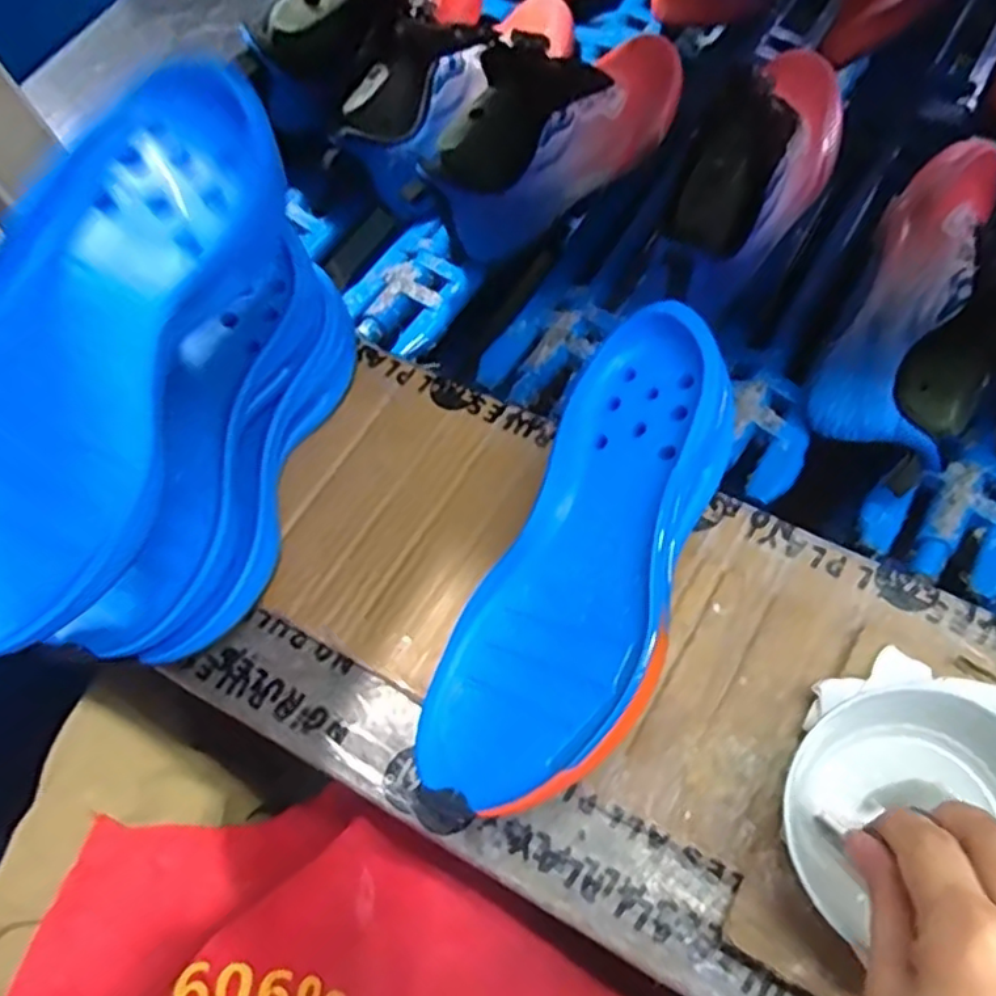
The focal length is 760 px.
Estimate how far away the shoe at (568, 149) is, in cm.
56.4
